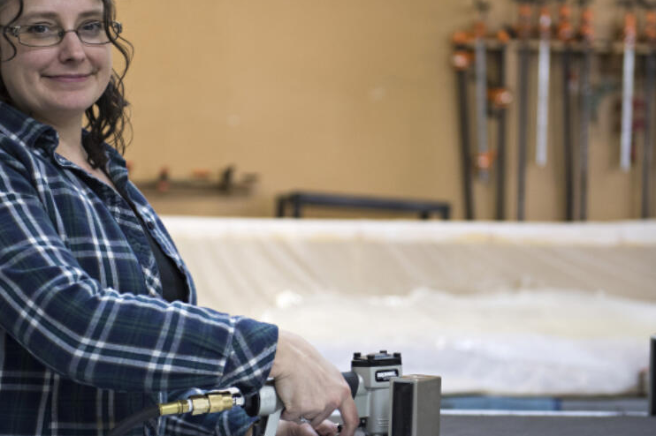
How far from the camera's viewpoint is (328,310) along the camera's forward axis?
306 cm

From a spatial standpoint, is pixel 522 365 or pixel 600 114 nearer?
pixel 522 365

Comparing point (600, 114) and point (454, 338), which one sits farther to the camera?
point (600, 114)

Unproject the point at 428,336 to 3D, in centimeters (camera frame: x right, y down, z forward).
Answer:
(29, 35, 294)

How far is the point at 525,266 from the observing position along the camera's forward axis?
3.52 meters

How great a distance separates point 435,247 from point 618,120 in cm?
200

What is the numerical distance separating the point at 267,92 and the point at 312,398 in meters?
3.76

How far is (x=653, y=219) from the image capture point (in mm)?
5041

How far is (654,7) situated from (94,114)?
13.8 ft

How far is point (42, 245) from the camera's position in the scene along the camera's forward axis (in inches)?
39.1

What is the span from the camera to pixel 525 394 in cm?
297

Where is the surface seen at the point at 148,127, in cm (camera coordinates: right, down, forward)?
(-82, -41, 462)

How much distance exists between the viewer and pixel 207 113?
4.67 metres

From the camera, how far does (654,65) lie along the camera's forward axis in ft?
16.3

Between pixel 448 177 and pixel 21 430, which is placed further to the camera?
pixel 448 177

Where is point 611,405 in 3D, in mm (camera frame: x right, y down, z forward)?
(835, 554, 2995)

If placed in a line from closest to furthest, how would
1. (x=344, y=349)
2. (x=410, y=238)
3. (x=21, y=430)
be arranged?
(x=21, y=430), (x=344, y=349), (x=410, y=238)

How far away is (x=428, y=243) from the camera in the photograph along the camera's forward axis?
134 inches

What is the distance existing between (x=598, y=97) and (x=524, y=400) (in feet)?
7.63

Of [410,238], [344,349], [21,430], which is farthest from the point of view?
[410,238]

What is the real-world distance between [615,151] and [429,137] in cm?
92

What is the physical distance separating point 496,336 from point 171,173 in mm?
2114

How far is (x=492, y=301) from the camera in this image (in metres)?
3.40
